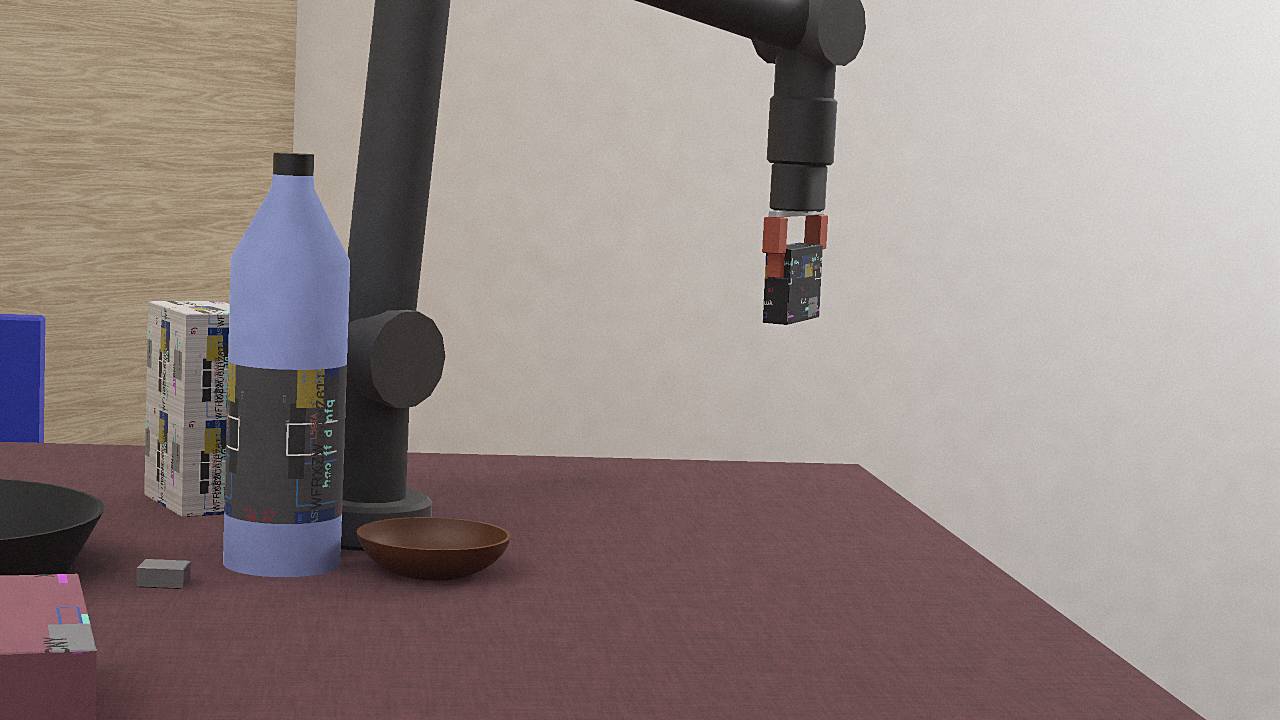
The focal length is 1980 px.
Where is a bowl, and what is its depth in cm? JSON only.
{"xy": [433, 538], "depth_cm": 155.1}
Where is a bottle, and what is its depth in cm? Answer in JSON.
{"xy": [286, 383], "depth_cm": 144.9}
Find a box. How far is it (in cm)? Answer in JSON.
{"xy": [794, 286], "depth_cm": 195.3}
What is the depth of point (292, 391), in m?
1.451
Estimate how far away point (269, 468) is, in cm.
145.6
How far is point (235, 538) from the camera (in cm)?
147.4
